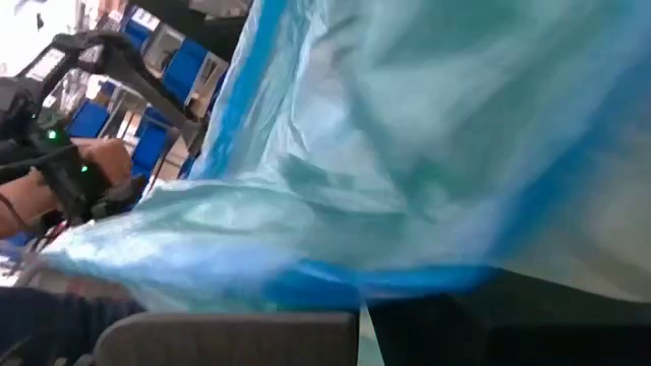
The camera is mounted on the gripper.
### Compute the depth of pixel (126, 23) in camera coordinates. Give it in feet.
~10.9 ft

### the depth at pixel (148, 159)? Give it in feet.
~10.3 ft

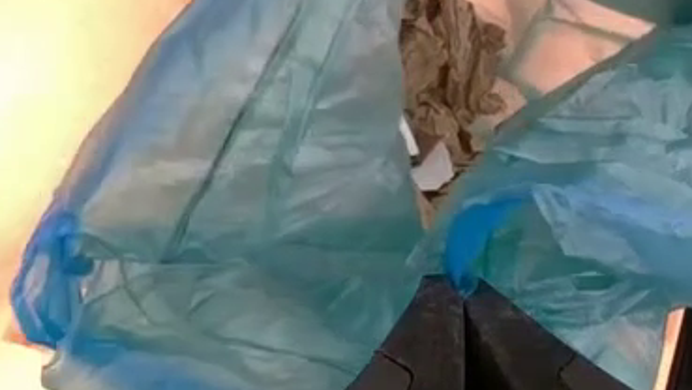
### Compute the depth of pixel (126, 40) in camera coordinates. Give it in feet.
~0.9 ft

### the depth at pixel (32, 167)? Give it in feet.
~0.9 ft

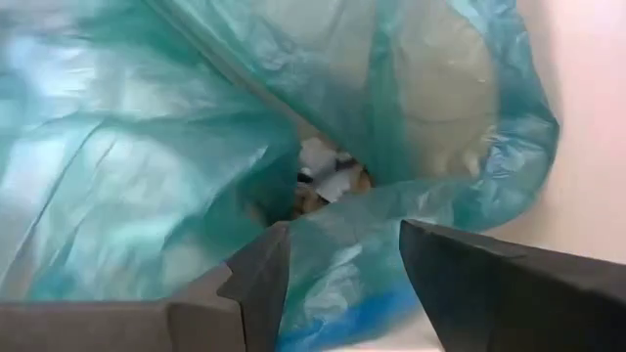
### the depth at pixel (482, 251)? Give it in feet.
~0.2 ft

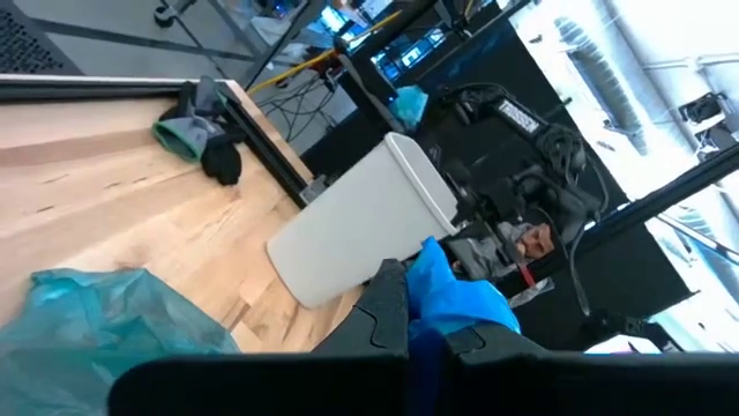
### the depth at pixel (307, 280)? Give it in feet.
~2.0 ft

